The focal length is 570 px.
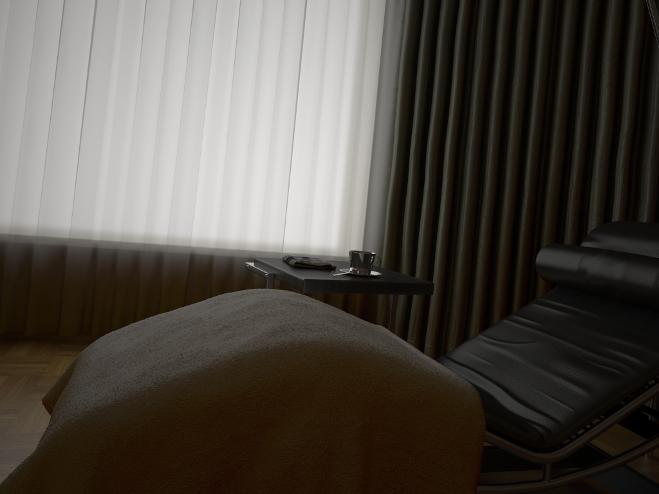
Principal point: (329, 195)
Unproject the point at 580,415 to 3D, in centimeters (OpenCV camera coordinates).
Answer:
(55, 48, 124)

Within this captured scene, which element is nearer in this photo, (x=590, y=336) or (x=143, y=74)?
(x=590, y=336)

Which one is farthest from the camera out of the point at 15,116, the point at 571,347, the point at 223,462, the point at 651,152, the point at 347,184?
the point at 347,184

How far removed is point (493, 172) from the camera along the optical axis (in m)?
2.69

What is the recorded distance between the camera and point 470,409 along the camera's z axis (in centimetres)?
113

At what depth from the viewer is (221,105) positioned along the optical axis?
9.17ft

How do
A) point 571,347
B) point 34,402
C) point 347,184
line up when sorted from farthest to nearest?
point 347,184
point 34,402
point 571,347

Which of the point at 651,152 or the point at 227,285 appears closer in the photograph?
the point at 651,152

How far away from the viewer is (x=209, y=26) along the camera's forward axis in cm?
276

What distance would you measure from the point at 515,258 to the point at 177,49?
1.91 metres

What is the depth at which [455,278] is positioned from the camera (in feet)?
9.00

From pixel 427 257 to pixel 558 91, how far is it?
991 mm

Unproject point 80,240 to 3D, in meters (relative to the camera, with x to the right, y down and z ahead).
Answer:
(-1.14, 0.21, 2.60)

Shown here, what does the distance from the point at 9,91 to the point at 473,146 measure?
7.01 ft

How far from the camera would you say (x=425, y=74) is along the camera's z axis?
113 inches

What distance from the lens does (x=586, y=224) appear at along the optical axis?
2.62 meters

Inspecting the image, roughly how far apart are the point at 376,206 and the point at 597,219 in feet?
3.51

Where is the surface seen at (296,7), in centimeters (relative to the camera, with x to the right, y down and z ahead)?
(-17, -96, 290)

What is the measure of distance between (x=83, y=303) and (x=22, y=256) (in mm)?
341

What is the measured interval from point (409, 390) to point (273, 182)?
6.17ft

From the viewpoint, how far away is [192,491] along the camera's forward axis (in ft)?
3.17

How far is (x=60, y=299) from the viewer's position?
8.62 feet
